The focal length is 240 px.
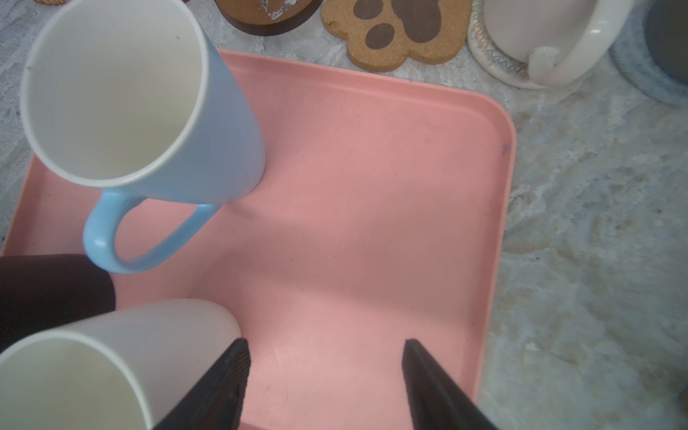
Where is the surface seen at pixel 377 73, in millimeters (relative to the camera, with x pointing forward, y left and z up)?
(208, -42, 114)

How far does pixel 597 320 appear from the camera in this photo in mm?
171

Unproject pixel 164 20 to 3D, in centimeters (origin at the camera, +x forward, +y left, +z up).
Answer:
(11.1, 7.5, 8.4)

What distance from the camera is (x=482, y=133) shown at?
190 mm

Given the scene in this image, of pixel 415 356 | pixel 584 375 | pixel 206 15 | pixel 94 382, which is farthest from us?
pixel 206 15

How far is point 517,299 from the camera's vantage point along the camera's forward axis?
0.580 feet

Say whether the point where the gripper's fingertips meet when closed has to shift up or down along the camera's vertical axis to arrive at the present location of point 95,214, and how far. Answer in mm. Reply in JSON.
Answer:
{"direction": "up", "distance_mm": 51}

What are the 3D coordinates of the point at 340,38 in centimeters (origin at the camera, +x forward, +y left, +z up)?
(21.4, -1.1, 14.6)

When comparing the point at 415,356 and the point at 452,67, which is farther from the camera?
the point at 452,67

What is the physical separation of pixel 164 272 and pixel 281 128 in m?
0.15

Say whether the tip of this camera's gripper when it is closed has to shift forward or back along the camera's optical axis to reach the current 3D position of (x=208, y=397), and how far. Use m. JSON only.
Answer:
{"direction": "back", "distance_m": 0.029}

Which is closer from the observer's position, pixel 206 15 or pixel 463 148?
pixel 463 148

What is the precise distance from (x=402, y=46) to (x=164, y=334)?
248mm

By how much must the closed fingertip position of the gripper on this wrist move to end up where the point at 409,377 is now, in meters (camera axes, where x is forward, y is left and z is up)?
(-0.007, -0.029, -0.005)

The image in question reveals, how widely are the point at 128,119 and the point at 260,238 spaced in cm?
10.9

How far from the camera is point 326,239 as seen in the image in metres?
0.19

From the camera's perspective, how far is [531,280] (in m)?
0.18

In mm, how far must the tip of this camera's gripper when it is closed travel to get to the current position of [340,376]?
105

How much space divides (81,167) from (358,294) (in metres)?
0.17

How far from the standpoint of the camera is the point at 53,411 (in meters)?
0.12

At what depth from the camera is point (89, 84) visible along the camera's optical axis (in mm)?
121

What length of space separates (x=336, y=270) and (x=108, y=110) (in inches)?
6.56

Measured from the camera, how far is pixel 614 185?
0.18m

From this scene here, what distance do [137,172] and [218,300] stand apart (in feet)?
0.42

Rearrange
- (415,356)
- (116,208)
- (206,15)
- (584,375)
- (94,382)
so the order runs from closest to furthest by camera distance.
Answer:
(415,356) → (116,208) → (94,382) → (584,375) → (206,15)

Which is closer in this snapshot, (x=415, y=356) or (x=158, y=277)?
(x=415, y=356)

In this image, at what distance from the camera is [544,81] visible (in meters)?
0.15
